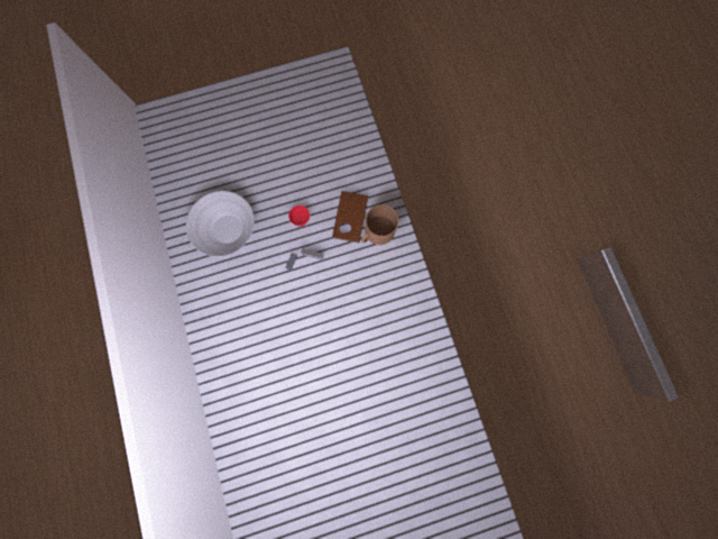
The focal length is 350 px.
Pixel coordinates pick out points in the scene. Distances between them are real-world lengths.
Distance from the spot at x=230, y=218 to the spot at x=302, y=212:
22.6 cm
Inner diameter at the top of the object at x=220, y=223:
19.8 cm
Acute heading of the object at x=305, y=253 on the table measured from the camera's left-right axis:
15 deg
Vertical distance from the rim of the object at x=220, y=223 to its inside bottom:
6.0 cm
